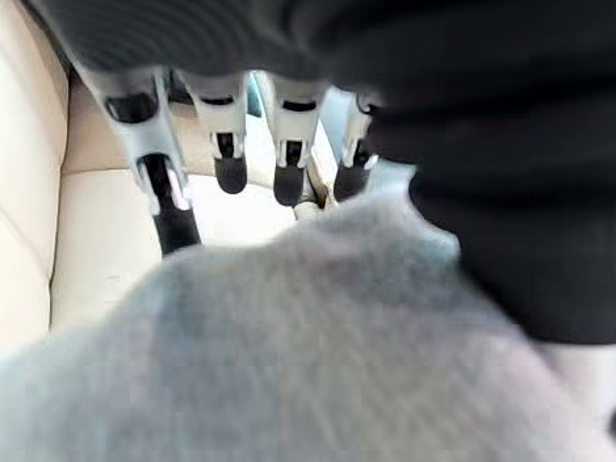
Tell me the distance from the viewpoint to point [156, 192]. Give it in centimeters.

I'd say 13.0 cm.

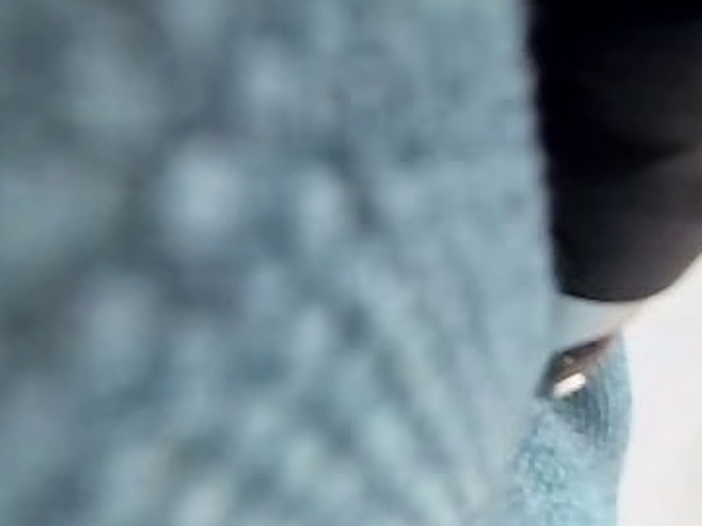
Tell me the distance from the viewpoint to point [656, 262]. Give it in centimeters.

I'd say 7.1 cm.

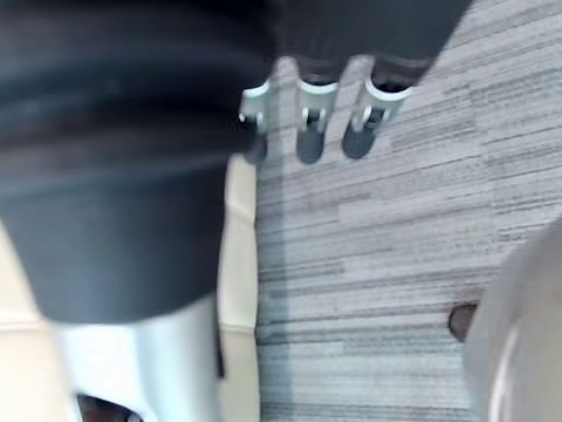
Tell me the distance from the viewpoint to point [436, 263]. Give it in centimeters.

I'd say 55.1 cm.

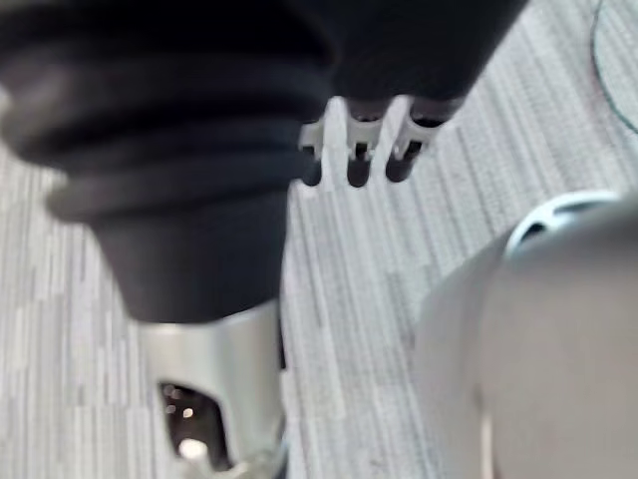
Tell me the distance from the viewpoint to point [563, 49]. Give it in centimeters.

I'd say 51.3 cm.

